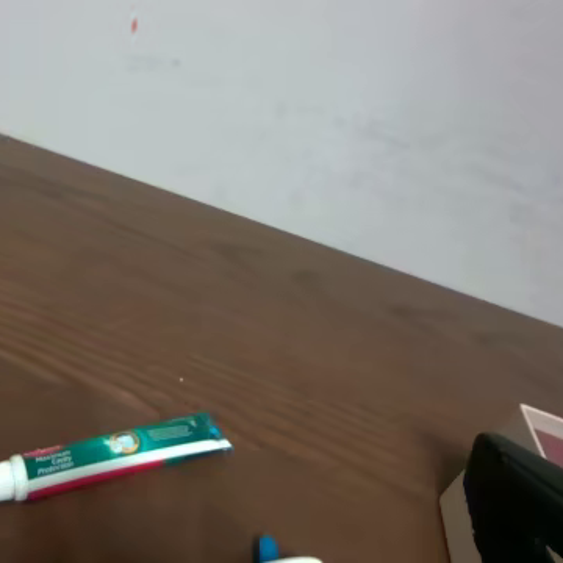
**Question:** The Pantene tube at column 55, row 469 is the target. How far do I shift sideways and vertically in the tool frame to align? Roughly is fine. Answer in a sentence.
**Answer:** Move 78 mm to the left and 121 mm down.

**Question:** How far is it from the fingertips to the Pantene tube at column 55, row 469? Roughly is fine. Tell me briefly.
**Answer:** About 183 mm.

